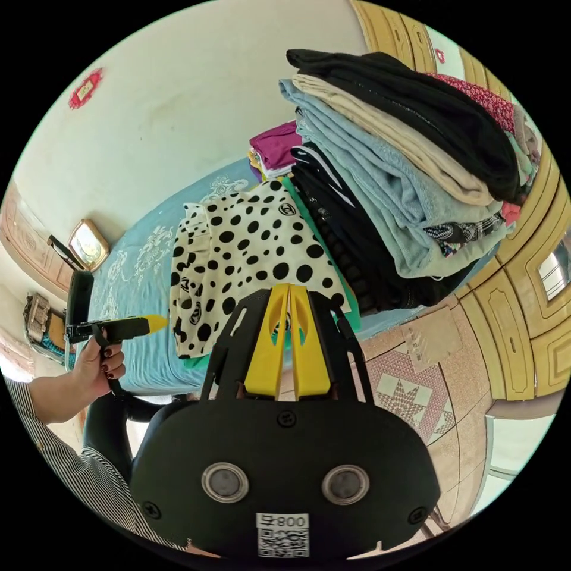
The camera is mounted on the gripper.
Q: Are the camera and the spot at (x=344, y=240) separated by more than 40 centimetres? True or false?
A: false
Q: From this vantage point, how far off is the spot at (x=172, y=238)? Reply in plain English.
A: 64.5 centimetres.
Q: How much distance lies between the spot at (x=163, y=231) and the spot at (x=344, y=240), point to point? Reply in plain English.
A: Close to 88.9 centimetres.
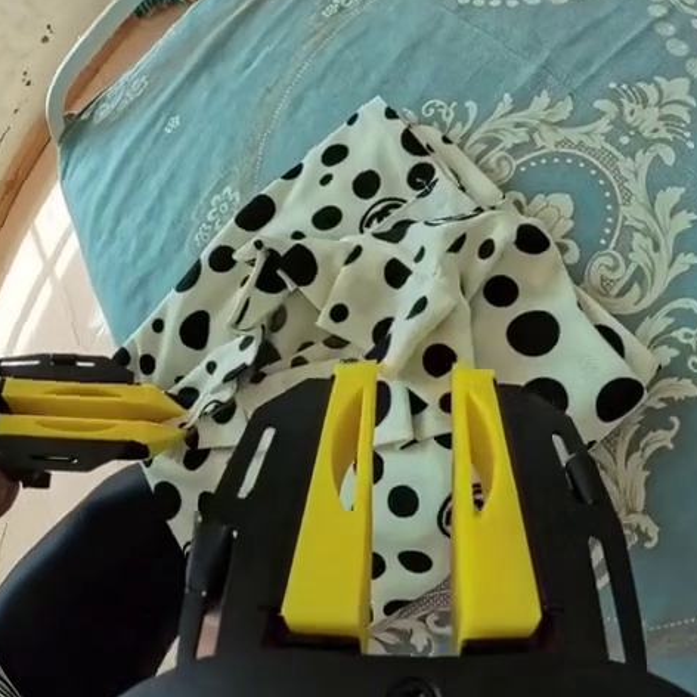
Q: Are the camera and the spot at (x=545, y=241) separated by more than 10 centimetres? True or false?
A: true
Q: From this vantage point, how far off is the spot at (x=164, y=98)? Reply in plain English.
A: 49.6 centimetres.
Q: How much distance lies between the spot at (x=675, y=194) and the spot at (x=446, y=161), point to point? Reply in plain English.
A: Close to 16.9 centimetres.
